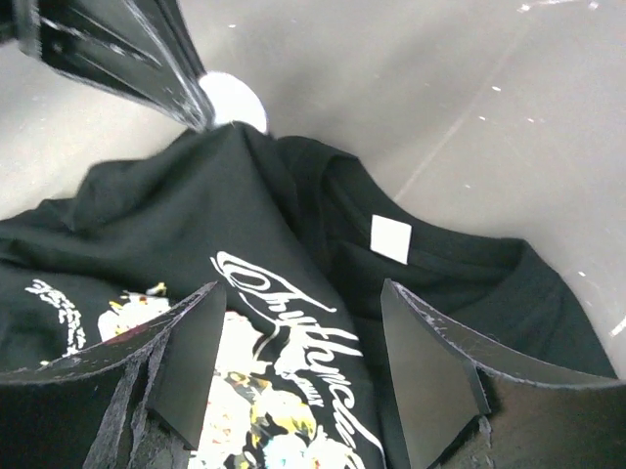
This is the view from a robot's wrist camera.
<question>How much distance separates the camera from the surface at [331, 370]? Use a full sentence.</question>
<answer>The surface at [331, 370] appears at a camera distance of 24.6 cm.</answer>
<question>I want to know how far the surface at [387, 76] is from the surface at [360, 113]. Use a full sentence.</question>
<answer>A straight line from the surface at [387, 76] to the surface at [360, 113] would be 3.2 cm long.</answer>
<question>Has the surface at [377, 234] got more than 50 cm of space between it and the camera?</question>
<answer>no</answer>
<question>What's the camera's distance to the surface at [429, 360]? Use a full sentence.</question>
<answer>The z-distance from the camera to the surface at [429, 360] is 9.3 cm.</answer>
